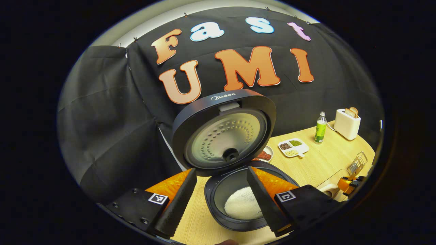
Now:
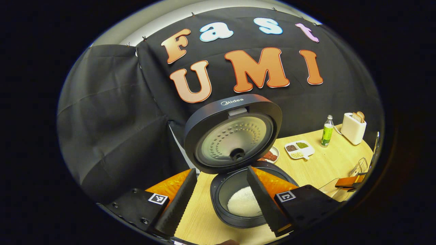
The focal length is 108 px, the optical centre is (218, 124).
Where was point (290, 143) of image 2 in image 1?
[283, 141]
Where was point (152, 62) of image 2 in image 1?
[141, 63]
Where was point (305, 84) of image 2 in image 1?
[296, 82]
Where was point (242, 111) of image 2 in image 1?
[234, 107]
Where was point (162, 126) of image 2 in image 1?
[152, 129]
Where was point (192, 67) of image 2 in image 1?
[181, 67]
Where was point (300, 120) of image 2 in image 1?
[292, 118]
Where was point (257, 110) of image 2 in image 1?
[250, 105]
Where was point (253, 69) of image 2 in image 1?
[243, 68]
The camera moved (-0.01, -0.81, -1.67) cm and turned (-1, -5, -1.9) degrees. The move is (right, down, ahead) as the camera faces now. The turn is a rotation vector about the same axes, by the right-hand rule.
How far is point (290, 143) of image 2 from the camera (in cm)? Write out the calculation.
Match in image 1: (283, 141)
Lens distortion: too large to triangulate
Depth ~ 56.4 cm
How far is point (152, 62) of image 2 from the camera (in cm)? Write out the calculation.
Match in image 1: (141, 63)
Lens distortion: too large to triangulate
Depth ~ 69.3 cm
